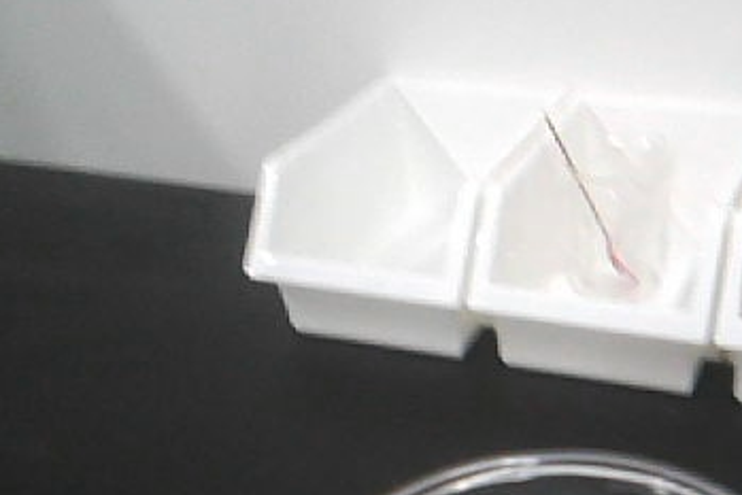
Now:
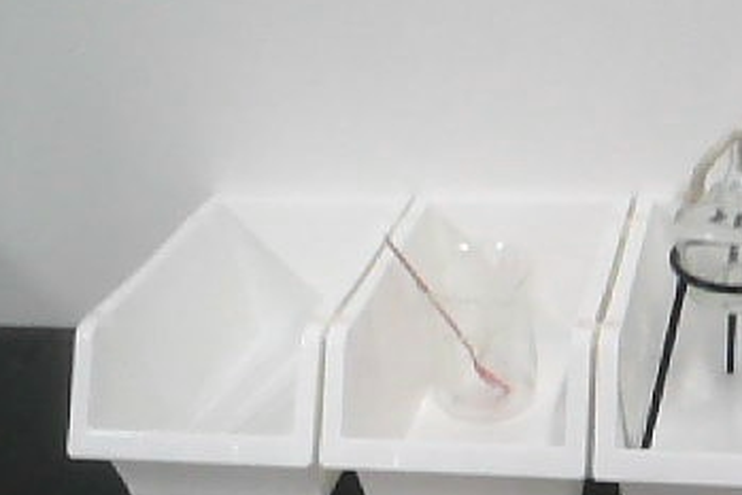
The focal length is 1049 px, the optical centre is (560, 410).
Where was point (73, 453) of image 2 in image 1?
[249, 272]
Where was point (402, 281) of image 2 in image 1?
[554, 157]
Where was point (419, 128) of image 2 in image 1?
[586, 28]
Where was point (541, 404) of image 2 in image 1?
[664, 297]
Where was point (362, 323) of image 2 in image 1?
[517, 188]
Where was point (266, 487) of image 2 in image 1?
[411, 330]
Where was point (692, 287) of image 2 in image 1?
out of view
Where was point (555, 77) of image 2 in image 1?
out of view
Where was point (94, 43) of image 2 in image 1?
out of view
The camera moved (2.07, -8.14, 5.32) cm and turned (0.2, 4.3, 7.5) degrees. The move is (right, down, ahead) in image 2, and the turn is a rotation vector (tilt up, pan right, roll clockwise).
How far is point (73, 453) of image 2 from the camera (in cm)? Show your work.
Same point in image 1: (249, 272)
Lens distortion: small
Without the rotation = (249, 272) rotated by (-0.2, -4.3, -7.5) degrees = (146, 320)
Shift in y = 320 - 453 = -133 px
Pixels from centre = 320 - 410 = -90 px
Depth = (focal length * move down - pixels from centre * move ahead) / shift = (1049 * (-8.14) - (-90) * 5.32) / (-133) = (-8538.86 - (-478.8)) / (-133) = -8060.06 / (-133) = 60.6 cm
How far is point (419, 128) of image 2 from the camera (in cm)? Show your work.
Same point in image 1: (586, 28)
Lens distortion: small
Without the rotation = (586, 28) rotated by (-0.2, -4.3, -7.5) degrees = (458, 36)
Shift in y = 36 - 128 = -92 px
Pixels from centre = 36 - 410 = -374 px
Depth = (focal length * move down - pixels from centre * move ahead) / shift = (1049 * (-8.14) - (-374) * 5.32) / (-92) = (-8538.86 - (-1989.68)) / (-92) = -6549.18 / (-92) = 71.2 cm
